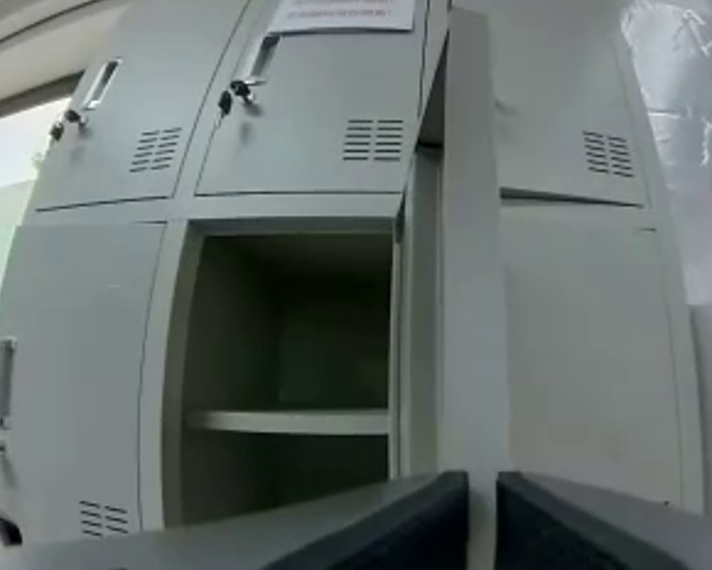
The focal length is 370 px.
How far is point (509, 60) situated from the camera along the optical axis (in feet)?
1.417

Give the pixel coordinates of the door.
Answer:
(465,264)

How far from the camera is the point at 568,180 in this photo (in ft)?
1.216

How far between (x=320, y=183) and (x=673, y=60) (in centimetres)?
66.0

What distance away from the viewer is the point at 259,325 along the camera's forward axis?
2.244 ft

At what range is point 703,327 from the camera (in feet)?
0.973

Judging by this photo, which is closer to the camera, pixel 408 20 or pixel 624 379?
pixel 624 379

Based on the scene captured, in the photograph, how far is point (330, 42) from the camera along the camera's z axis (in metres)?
0.494

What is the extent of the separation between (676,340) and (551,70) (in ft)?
1.297

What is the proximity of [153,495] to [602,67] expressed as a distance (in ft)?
2.567

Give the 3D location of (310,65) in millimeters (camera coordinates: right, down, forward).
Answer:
(-75, -297, 486)

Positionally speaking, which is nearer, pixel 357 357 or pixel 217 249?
pixel 217 249

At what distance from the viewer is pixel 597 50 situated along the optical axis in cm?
42.5

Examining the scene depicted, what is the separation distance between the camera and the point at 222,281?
528 mm

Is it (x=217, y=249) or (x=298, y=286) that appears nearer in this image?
(x=217, y=249)

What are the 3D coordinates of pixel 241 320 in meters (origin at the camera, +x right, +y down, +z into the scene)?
(-0.180, 0.054, 0.601)

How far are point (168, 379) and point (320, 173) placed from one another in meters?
0.280

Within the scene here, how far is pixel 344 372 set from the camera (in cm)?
76.6
